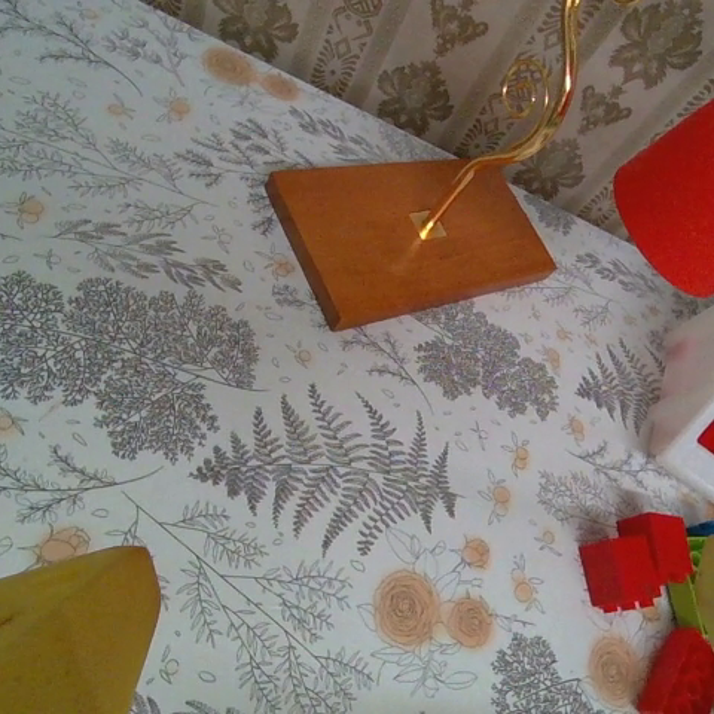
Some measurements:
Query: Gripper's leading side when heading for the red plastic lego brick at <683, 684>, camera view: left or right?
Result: Right
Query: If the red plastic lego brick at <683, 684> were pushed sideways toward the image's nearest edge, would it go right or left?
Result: Right
